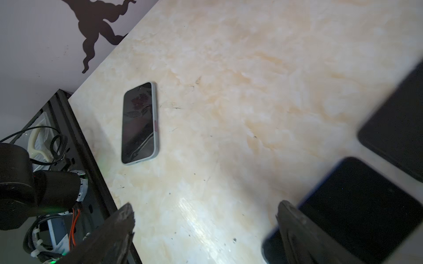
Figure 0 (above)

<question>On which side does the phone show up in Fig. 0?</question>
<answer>left</answer>
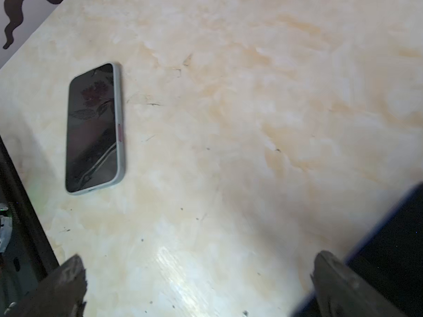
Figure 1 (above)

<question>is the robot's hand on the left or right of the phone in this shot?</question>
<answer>right</answer>
